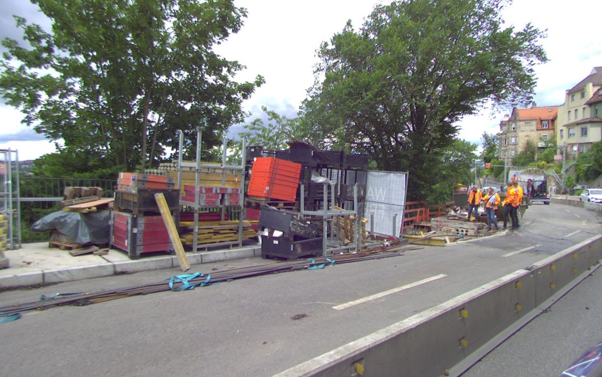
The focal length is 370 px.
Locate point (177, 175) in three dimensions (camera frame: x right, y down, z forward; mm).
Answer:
(-2740, -273, 8057)

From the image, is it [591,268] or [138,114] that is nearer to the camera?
[591,268]

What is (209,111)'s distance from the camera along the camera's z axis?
11.3 m

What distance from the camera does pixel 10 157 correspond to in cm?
708

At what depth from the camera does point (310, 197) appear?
32.2 feet

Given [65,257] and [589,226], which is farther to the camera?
[589,226]

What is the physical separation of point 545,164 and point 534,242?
260ft

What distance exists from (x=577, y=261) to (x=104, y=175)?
398 inches

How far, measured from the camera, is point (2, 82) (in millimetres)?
8113

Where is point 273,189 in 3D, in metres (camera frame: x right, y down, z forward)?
(-0.67, 0.02, 9.18)

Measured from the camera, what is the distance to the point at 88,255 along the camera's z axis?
6535 millimetres

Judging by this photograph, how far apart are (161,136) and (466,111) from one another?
742 inches

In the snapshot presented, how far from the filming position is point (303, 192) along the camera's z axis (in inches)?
396

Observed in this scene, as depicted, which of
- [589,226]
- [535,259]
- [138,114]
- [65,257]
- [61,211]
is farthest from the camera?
[589,226]

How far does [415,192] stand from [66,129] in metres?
18.5

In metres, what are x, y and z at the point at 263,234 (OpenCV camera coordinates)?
(-0.91, 1.06, 8.96)

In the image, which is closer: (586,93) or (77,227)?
(77,227)

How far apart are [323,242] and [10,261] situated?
5.92 metres

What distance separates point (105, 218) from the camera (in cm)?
723

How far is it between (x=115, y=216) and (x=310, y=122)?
17.5 meters

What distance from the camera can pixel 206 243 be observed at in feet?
24.7

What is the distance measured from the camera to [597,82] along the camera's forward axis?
2860 inches

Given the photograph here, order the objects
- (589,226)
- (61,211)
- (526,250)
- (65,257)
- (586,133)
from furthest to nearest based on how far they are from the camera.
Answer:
(586,133) > (589,226) > (526,250) > (61,211) > (65,257)
